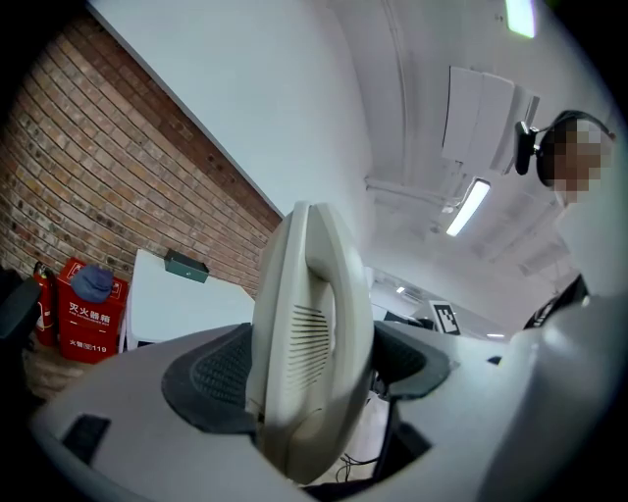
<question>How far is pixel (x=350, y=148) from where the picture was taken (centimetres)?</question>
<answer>144.9 centimetres</answer>
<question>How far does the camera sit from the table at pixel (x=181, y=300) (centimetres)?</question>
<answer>50.5 centimetres</answer>
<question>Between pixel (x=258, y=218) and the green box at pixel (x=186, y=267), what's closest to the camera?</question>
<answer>the green box at pixel (x=186, y=267)</answer>
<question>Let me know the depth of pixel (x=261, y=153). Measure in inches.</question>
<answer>29.7 inches</answer>
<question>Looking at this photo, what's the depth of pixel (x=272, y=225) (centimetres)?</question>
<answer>123.9 centimetres</answer>
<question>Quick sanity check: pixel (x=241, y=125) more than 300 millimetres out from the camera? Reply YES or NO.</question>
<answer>YES</answer>
